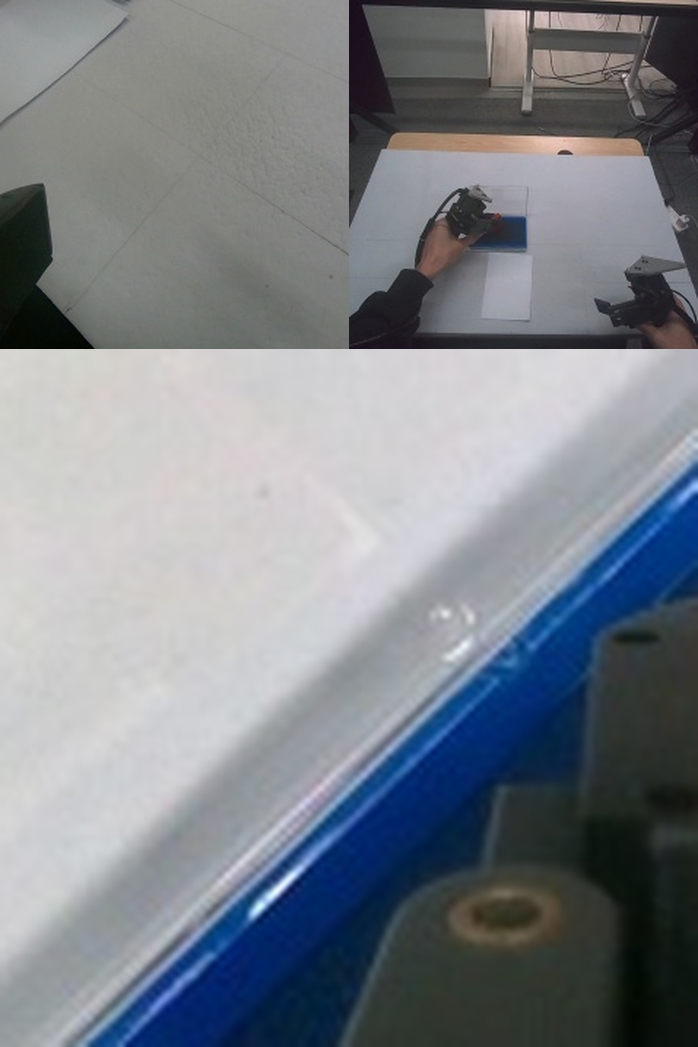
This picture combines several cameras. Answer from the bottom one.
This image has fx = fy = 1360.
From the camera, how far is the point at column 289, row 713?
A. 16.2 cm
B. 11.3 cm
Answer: A
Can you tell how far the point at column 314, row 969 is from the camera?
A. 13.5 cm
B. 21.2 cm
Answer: A
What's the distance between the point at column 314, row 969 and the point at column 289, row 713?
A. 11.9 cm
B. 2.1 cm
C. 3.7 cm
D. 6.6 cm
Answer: C
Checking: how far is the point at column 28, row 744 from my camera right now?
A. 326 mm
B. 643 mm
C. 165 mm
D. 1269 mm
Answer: C
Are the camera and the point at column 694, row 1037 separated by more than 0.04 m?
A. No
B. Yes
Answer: B
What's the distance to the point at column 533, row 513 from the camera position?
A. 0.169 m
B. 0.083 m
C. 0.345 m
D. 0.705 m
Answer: A
